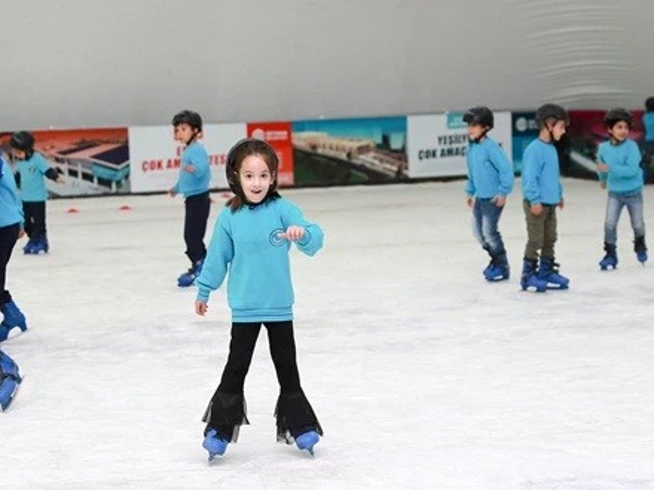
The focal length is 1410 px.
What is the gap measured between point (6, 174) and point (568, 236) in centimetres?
714

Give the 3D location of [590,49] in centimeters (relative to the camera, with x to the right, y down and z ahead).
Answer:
(415, -307, 2233)

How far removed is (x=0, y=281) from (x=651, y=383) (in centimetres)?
386

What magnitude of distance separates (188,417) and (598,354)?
2578 millimetres

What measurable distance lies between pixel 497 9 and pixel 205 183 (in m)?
12.2

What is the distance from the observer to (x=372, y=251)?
44.1 ft

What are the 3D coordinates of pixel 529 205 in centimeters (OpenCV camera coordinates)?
(154, -30, 1075)

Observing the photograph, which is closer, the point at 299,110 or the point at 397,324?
the point at 397,324

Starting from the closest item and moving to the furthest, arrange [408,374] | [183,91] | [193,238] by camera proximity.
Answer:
[408,374] → [193,238] → [183,91]

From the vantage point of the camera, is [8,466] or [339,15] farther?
[339,15]

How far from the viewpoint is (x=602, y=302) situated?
9895 millimetres

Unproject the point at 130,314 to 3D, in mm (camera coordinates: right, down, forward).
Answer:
(-1373, 482, 9809)

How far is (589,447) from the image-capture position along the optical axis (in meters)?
5.79

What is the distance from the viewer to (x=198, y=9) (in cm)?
2144

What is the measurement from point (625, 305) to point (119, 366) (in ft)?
12.2

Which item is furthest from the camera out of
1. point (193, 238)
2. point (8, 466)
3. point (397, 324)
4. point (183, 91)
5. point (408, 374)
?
point (183, 91)

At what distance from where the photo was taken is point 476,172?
11.1 metres

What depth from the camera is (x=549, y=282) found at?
10606 millimetres

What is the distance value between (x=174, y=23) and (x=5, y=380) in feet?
50.0

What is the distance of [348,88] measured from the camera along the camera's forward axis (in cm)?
2272

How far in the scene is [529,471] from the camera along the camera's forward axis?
544 centimetres

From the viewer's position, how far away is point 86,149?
2117cm

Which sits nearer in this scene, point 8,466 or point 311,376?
point 8,466
